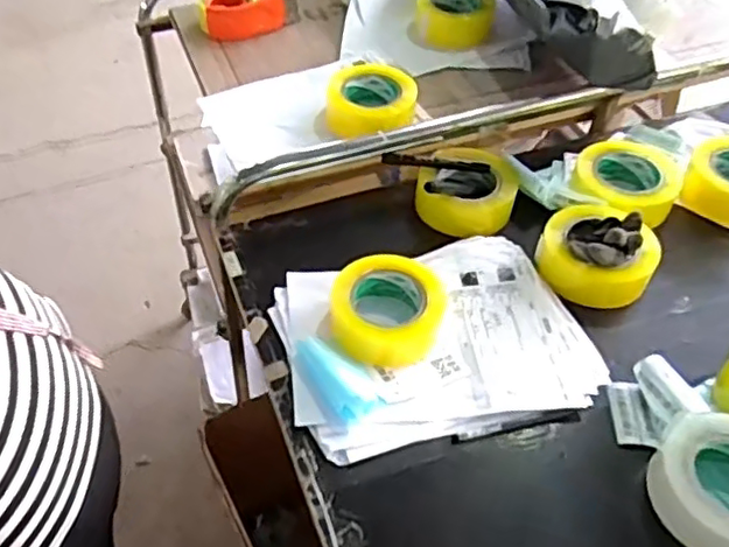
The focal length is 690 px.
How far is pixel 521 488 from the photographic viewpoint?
684 mm

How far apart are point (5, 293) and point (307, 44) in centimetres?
59.7

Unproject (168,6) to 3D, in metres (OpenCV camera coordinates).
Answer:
(-0.324, -0.442, 1.111)

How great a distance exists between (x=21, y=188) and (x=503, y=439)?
178.9 centimetres

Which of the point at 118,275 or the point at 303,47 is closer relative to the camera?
the point at 303,47

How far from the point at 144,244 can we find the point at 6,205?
49.1cm

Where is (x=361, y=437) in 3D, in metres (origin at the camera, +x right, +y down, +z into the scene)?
(-0.005, 0.164, 0.700)

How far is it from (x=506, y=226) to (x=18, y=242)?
1501 millimetres

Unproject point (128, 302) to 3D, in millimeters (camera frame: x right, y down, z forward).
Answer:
(-628, 78, 1792)

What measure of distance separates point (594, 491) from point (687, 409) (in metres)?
0.116

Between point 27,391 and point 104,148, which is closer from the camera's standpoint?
point 27,391

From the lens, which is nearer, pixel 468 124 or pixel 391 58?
pixel 468 124

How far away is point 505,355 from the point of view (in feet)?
2.512

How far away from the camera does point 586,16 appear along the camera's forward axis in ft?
2.840

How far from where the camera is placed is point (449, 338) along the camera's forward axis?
779 mm

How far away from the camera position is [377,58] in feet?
3.380

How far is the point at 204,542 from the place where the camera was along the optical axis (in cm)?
145.4

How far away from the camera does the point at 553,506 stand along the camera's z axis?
0.676 metres

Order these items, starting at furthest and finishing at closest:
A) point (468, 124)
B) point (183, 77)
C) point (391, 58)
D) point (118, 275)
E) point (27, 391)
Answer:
point (118, 275), point (183, 77), point (391, 58), point (468, 124), point (27, 391)

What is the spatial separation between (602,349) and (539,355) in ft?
0.234

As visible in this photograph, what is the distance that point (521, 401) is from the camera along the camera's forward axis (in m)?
0.726

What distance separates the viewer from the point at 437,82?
40.02 inches

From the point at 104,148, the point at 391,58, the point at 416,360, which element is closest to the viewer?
the point at 416,360
